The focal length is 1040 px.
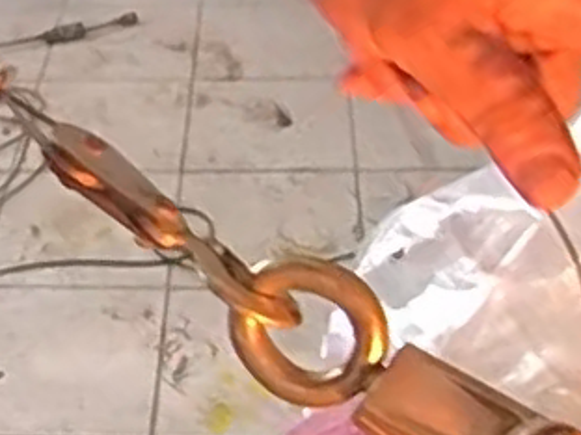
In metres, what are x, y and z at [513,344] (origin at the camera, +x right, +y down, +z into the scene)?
(0.119, 0.070, 0.580)

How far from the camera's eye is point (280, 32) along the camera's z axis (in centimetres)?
208.8

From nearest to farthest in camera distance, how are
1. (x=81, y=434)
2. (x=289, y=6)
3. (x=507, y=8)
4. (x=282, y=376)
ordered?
(x=507, y=8)
(x=282, y=376)
(x=81, y=434)
(x=289, y=6)

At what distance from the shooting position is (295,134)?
2004 mm

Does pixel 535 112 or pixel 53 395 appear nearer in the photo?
pixel 535 112

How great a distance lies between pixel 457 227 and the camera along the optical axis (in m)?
0.62

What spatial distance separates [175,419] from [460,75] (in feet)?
3.89

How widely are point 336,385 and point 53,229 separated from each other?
1.39m

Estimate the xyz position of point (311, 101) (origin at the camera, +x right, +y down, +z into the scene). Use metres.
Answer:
(0.037, -0.219, 2.029)

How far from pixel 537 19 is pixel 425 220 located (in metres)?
0.31

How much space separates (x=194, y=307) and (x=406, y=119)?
21.59 inches

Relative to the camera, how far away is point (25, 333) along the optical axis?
61.33 inches

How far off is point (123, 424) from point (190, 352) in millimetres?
146

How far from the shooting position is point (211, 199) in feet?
6.24

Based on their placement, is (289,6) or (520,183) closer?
(520,183)

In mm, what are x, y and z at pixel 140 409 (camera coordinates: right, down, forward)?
(-213, 274, 1459)

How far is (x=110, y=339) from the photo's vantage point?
155.5 centimetres

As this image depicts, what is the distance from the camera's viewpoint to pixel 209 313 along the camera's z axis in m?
1.55

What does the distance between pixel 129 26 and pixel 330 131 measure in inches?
23.33

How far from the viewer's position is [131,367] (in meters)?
1.51

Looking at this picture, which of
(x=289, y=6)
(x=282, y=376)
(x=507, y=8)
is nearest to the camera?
(x=507, y=8)

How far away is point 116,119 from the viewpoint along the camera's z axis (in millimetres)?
2113
